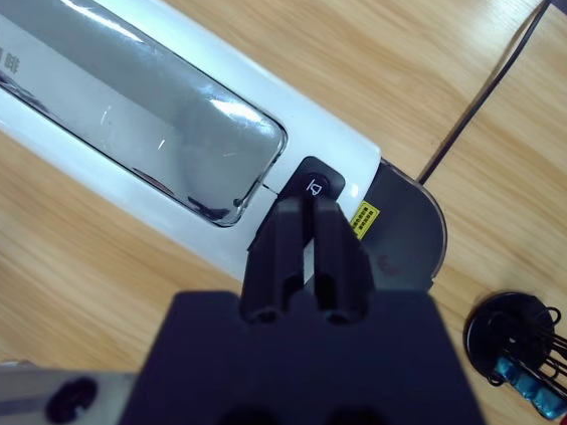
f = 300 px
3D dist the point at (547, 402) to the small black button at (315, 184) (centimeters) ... 31.7
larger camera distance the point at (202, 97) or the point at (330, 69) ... point at (330, 69)
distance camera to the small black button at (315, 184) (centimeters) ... 12.1
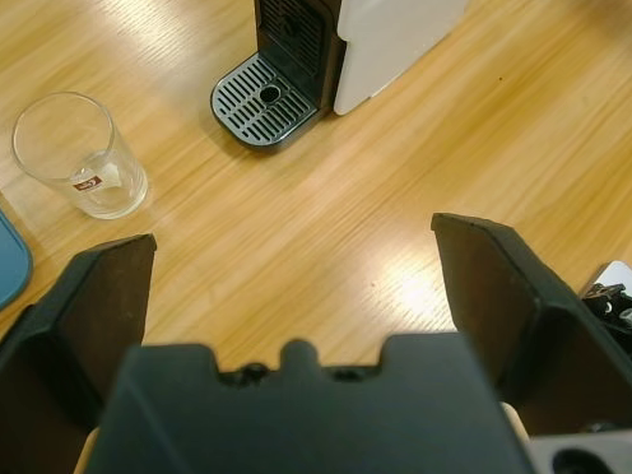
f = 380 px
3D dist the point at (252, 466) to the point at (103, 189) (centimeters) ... 29.2
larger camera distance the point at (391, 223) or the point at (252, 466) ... point at (391, 223)
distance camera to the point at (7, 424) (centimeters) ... 5.9
